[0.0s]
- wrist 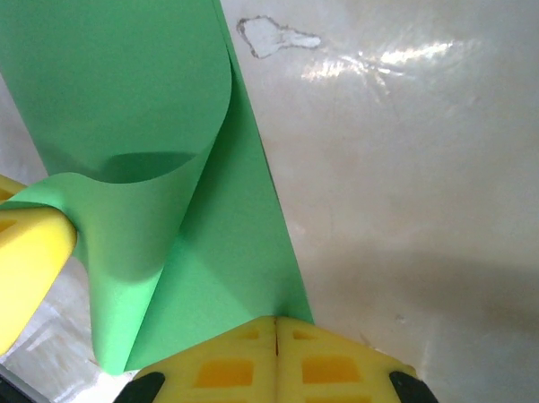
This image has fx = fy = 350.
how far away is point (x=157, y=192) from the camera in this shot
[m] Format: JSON {"answer_m": 0.086}
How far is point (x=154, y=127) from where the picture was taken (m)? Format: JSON {"answer_m": 0.089}
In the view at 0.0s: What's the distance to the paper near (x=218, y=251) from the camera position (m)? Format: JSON {"answer_m": 0.093}
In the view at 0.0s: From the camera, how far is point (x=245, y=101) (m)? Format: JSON {"answer_m": 0.071}
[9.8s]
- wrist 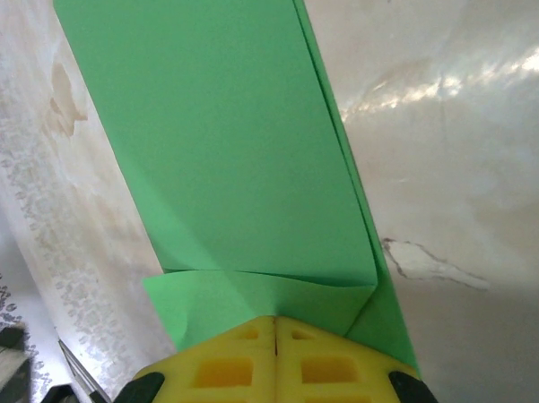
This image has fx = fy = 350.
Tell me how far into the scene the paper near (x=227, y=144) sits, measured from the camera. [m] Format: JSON {"answer_m": 0.081}
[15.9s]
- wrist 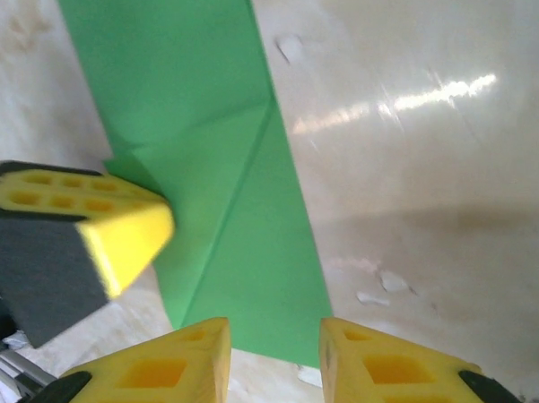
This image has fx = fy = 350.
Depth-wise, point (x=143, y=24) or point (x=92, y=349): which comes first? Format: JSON {"answer": "point (x=143, y=24)"}
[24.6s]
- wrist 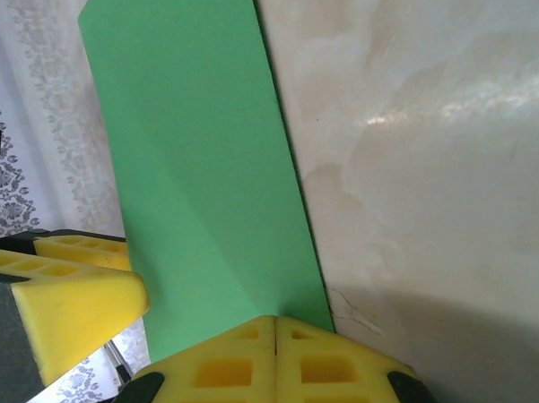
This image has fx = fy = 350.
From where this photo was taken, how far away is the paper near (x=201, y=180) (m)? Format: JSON {"answer_m": 0.103}
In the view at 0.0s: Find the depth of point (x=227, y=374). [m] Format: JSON {"answer_m": 0.071}
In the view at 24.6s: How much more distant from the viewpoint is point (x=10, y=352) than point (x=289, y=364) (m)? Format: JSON {"answer_m": 0.045}
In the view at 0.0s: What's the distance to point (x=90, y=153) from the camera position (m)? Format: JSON {"answer_m": 0.110}
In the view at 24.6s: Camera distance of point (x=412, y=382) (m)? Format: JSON {"answer_m": 0.060}
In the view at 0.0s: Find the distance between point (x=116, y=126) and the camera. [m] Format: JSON {"answer_m": 0.098}
